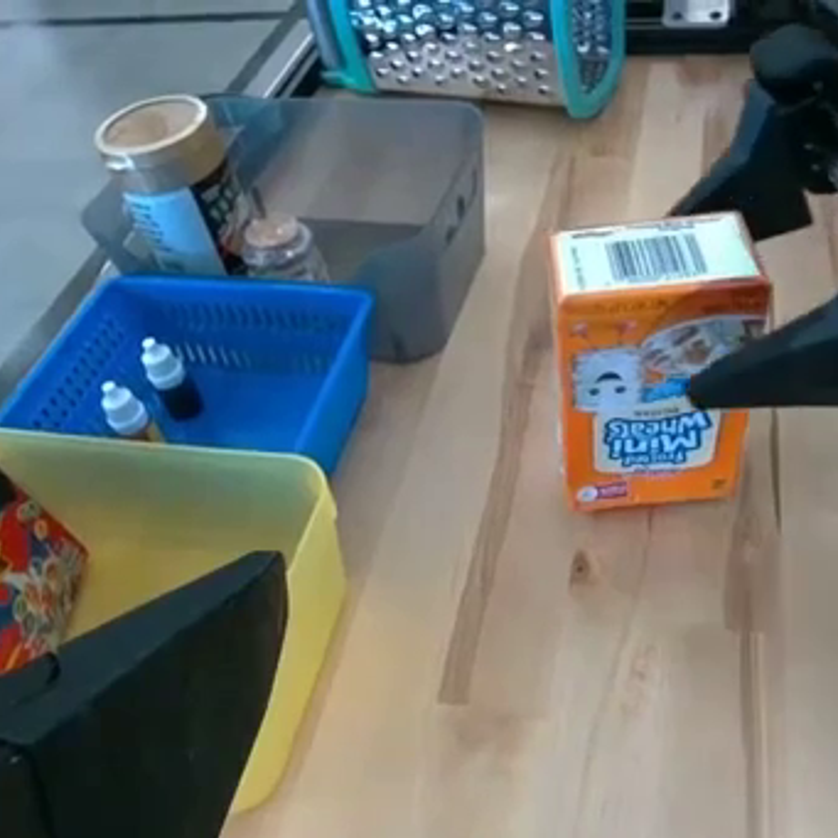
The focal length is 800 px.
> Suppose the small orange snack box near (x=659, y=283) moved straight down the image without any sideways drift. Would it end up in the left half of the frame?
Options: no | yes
no
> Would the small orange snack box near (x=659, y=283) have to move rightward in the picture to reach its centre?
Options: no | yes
no
